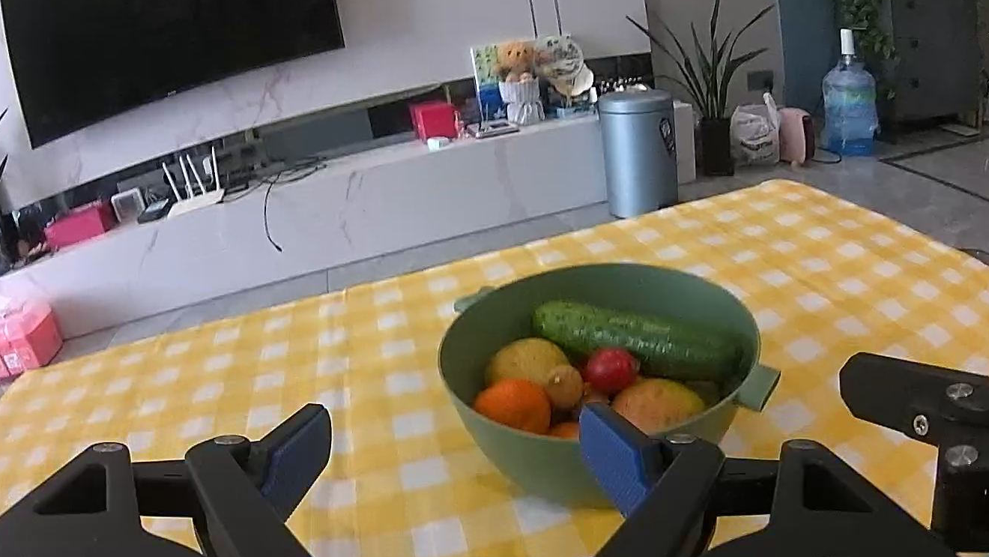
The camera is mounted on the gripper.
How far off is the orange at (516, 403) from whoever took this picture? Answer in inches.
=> 11.9 inches.
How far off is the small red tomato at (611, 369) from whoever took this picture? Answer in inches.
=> 12.4 inches.
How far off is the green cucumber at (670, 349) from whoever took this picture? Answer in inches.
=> 12.2 inches.
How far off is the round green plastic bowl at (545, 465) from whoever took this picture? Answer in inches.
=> 10.2 inches.
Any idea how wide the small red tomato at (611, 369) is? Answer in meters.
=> 0.029 meters.
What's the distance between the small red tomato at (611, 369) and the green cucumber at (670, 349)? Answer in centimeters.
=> 3.7 centimeters.
